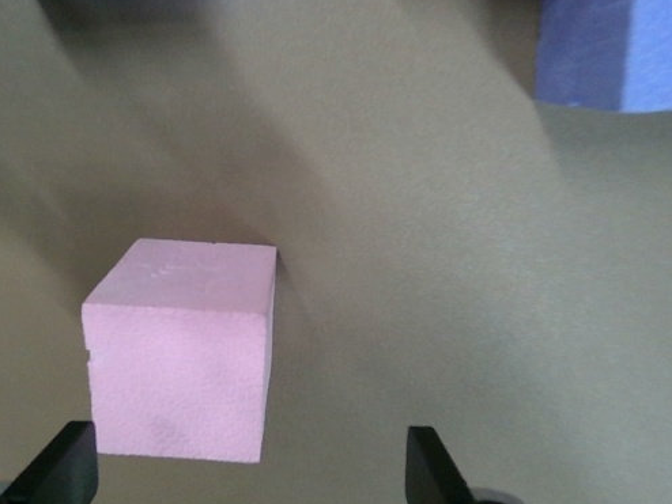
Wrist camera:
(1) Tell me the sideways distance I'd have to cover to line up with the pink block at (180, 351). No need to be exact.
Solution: Left by 1 inch
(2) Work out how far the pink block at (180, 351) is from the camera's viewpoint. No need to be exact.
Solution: About 7 inches
